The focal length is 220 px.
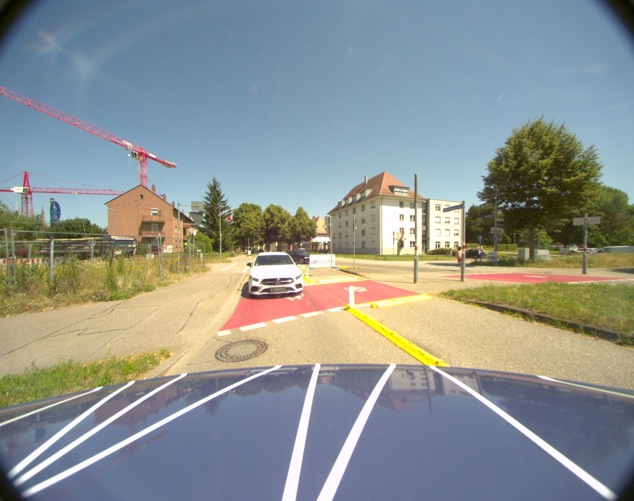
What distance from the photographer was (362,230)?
4987 centimetres

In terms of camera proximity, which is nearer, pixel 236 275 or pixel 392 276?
pixel 392 276

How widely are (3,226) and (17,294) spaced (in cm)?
5991

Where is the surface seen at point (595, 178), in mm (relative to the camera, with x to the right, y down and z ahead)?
(19995, -5396, 16068)

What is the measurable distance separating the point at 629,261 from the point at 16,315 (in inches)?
1350

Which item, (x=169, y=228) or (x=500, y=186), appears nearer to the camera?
(x=500, y=186)

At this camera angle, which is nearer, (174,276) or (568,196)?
(174,276)

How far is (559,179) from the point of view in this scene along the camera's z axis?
55.4 feet

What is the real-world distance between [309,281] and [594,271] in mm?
19019

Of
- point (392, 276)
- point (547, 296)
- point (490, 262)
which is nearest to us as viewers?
point (547, 296)

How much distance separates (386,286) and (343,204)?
168 ft

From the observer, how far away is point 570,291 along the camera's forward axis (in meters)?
7.67

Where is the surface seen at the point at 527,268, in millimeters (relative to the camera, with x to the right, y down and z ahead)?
(16055, 1188, 17095)

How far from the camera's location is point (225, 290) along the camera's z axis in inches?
353

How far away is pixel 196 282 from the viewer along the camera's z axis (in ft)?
34.5

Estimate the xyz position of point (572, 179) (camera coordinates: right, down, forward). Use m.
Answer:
(18.06, -5.21, 15.83)

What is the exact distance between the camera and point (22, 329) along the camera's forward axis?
4565mm

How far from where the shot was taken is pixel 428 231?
48666 mm

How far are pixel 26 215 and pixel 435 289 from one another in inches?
2682

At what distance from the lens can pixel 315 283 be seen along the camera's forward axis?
1070 centimetres

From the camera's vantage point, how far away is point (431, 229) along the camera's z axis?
158 feet

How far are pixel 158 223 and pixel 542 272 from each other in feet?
167

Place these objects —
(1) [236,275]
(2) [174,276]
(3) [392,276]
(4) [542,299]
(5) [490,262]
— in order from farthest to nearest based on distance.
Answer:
(5) [490,262] → (1) [236,275] → (3) [392,276] → (2) [174,276] → (4) [542,299]
